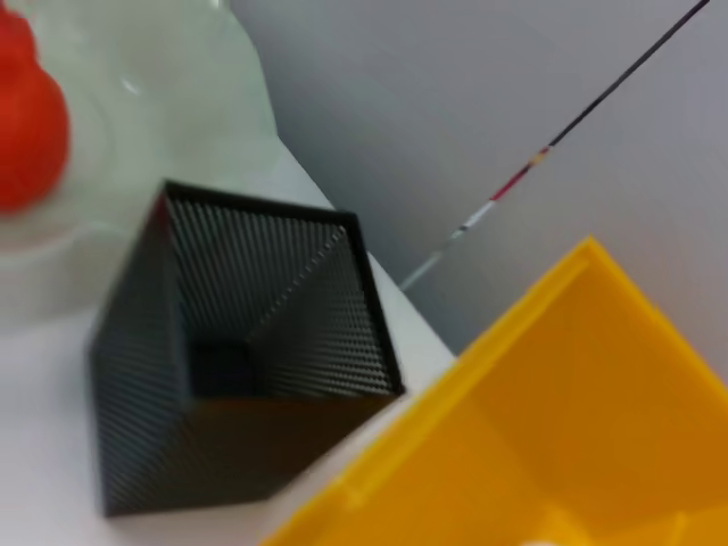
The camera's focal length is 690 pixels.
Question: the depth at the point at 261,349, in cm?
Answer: 31.0 centimetres, roughly.

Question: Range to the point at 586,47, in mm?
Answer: Somewhere near 336 millimetres.

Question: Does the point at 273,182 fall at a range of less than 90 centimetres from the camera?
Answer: yes

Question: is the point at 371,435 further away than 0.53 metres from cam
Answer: no

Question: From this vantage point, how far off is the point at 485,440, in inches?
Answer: I'd estimate 14.7 inches.

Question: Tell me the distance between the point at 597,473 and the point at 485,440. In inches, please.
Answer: Best guess: 2.3 inches.

